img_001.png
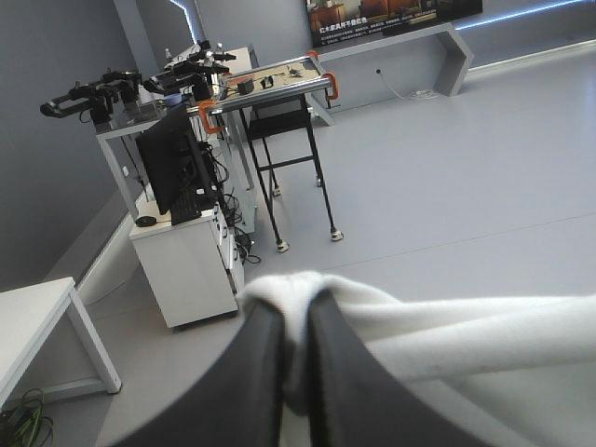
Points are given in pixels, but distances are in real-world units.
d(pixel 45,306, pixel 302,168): 3.03 m
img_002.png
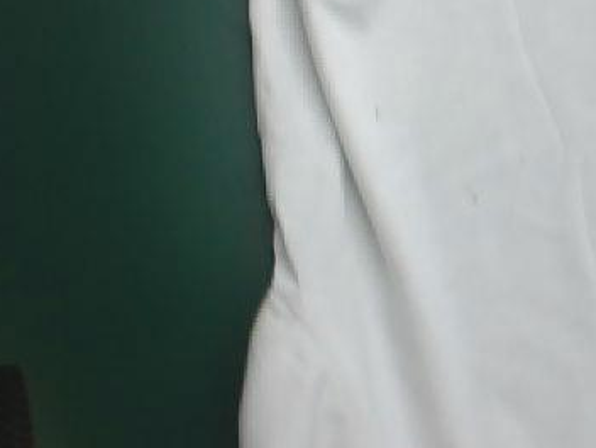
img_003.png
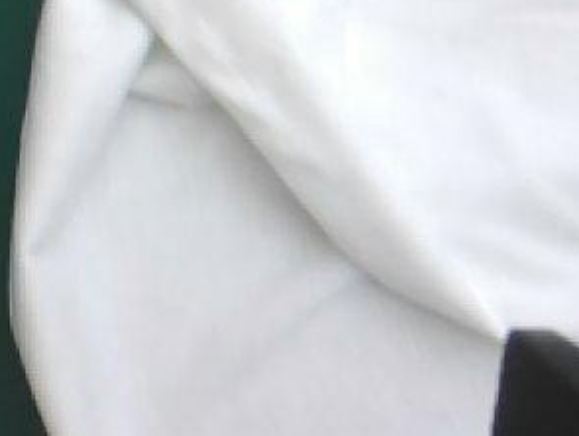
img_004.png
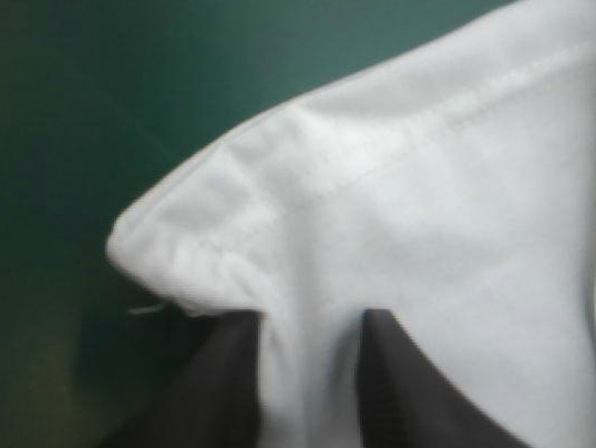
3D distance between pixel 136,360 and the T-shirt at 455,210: 0.07 m
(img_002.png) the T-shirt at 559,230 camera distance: 0.33 m
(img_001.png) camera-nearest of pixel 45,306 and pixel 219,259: Pixel 45,306
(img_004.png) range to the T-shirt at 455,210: 0.12 m
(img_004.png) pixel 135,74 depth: 0.10 m
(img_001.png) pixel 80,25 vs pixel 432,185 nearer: Pixel 432,185
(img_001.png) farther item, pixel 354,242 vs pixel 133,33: Pixel 133,33
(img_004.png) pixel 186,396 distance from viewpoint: 0.08 m
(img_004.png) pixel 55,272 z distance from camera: 0.10 m
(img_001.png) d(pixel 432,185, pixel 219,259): 1.82 m
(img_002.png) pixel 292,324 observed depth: 0.33 m
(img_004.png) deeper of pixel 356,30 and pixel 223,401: Pixel 356,30
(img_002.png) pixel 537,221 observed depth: 0.33 m
